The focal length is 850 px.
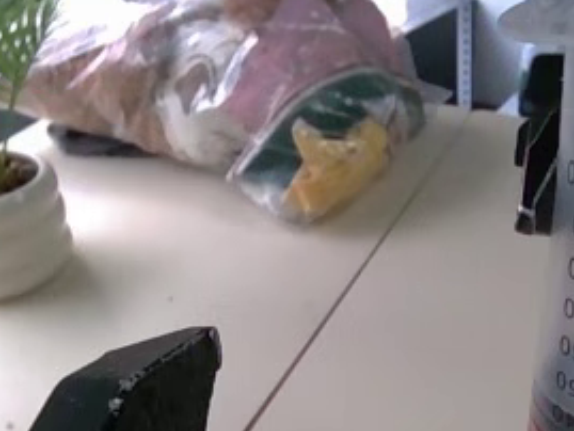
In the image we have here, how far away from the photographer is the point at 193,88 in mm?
661

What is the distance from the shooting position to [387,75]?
689 mm

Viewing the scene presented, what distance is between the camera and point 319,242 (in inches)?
24.48

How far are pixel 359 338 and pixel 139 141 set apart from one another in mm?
289

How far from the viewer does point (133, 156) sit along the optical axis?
76.1 centimetres

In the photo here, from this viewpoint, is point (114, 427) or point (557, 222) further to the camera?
point (557, 222)

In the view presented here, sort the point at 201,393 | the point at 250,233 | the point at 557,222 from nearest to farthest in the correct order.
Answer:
1. the point at 201,393
2. the point at 557,222
3. the point at 250,233

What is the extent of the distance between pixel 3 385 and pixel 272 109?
0.886ft

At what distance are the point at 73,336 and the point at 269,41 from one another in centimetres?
26.0

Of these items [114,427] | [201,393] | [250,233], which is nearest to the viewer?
[114,427]

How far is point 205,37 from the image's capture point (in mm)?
662

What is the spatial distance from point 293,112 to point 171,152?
0.126 meters

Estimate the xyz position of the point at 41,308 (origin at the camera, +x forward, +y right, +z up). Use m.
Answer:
(0.572, -0.159, -0.062)

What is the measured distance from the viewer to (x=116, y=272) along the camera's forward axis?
0.604m

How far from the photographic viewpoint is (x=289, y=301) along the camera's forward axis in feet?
1.831

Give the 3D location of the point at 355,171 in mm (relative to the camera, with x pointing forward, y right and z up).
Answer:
(650, 53, 32)

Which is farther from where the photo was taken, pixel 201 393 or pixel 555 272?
pixel 555 272

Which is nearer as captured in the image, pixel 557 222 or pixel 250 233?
pixel 557 222

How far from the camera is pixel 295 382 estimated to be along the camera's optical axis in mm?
486

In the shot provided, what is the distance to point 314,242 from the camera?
2.041 ft

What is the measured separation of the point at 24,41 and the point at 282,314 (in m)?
0.220

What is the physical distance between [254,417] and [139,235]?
225mm

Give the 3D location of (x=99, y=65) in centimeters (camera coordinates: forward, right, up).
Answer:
(68.2, -14.1, 11.3)
